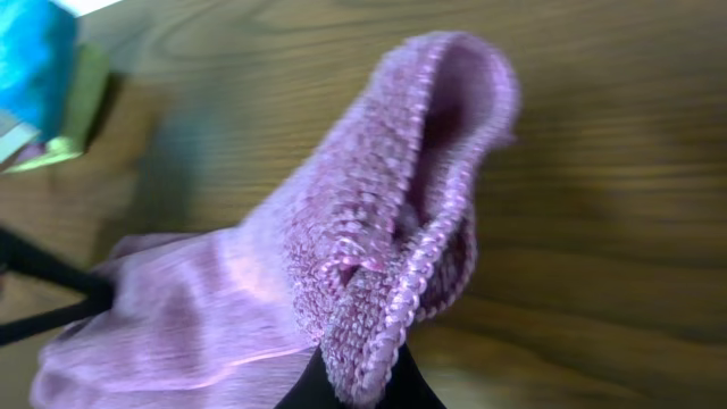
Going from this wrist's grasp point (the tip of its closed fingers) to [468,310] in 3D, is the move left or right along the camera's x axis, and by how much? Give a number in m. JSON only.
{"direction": "right", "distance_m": 0.046}

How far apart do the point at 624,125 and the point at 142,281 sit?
0.887 ft

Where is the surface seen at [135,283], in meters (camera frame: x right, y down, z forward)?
(-0.139, 0.050, 0.227)

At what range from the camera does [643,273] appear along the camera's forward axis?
13.6 cm

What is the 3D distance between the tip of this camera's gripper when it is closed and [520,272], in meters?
0.09

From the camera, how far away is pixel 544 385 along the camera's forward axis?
136 millimetres

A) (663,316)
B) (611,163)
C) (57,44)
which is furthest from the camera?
(57,44)

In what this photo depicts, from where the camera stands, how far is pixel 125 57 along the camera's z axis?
1.255 feet

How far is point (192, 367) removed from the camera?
7.46 inches

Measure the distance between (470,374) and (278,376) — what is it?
0.09m

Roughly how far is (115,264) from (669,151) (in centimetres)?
31.1

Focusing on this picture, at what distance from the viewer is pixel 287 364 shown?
17.4 cm

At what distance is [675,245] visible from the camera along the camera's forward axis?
136 mm

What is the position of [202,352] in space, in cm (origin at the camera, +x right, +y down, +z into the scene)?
(-8.1, 7.8, 19.0)

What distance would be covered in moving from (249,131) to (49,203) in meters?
0.22

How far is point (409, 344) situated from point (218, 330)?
0.10m

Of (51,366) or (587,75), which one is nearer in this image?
(587,75)

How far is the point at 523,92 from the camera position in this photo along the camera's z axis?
0.605 ft

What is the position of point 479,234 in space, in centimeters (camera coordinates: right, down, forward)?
(5.4, 1.4, 16.6)

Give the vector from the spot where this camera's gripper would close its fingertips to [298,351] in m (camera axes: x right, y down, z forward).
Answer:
(-0.029, 0.035, 0.079)

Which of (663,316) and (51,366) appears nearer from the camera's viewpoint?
(663,316)

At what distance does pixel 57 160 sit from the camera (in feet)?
1.13

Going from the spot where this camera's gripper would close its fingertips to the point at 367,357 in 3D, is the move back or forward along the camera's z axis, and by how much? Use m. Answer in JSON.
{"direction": "back", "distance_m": 0.025}

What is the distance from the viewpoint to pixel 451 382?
148mm

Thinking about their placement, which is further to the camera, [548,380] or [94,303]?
[94,303]

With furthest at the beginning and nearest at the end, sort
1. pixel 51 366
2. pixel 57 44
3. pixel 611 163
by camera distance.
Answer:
pixel 57 44, pixel 51 366, pixel 611 163
